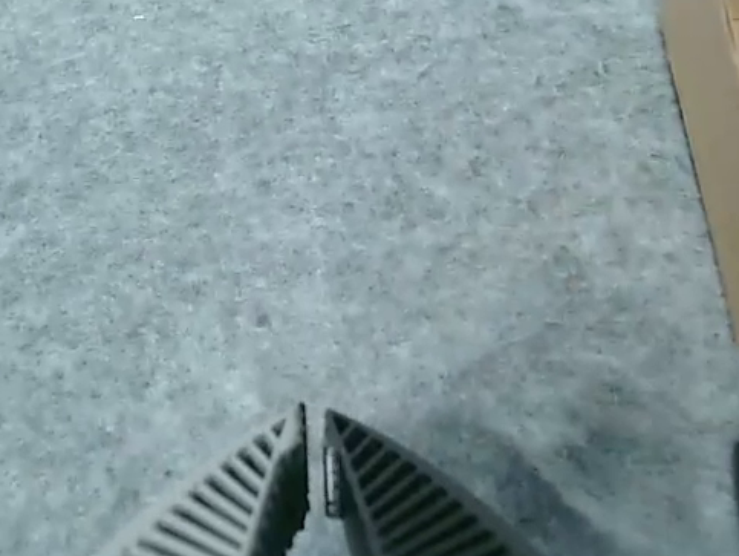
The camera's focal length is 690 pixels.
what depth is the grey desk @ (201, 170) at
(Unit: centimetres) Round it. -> Depth: 24 cm.
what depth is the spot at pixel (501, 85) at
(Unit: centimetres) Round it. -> Depth: 26 cm.
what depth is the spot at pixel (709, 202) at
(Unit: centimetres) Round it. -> Depth: 21 cm.
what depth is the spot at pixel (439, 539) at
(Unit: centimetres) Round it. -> Depth: 9 cm.
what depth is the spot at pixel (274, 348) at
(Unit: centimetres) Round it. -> Depth: 20 cm.
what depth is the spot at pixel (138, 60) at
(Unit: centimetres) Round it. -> Depth: 27 cm.
